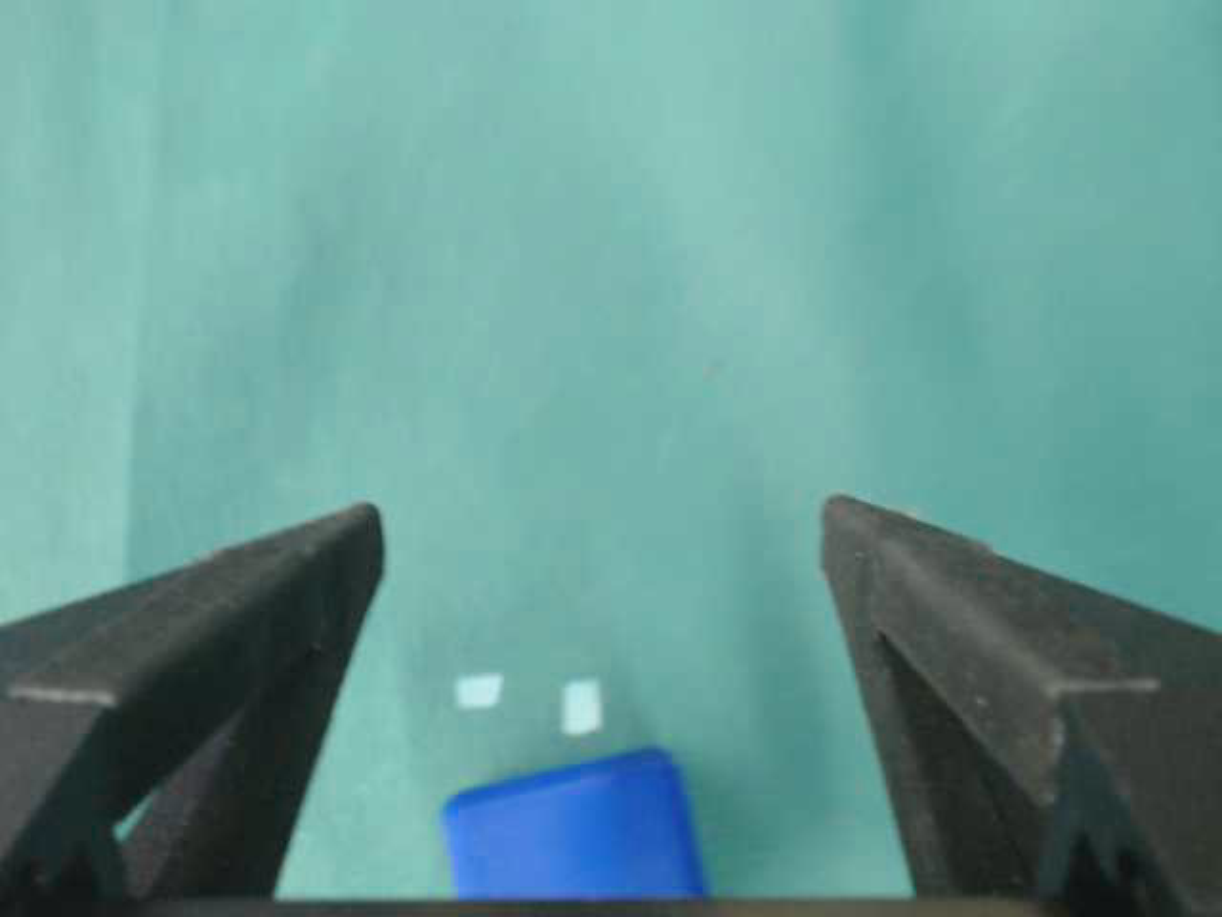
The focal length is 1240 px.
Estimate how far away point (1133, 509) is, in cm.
25.4
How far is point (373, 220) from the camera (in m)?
0.261
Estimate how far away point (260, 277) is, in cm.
25.8
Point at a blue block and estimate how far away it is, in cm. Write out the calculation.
Location: (568, 830)
Opposite edges: (449, 858), (694, 817)
Span in pixels = √((694 - 449)² + (858 - 817)²) = 248 px
Actual span ≈ 4.5 cm
Depth = focal length · actual span / span in pixels = 1240 · 4.5 / 248 = 22.5 cm
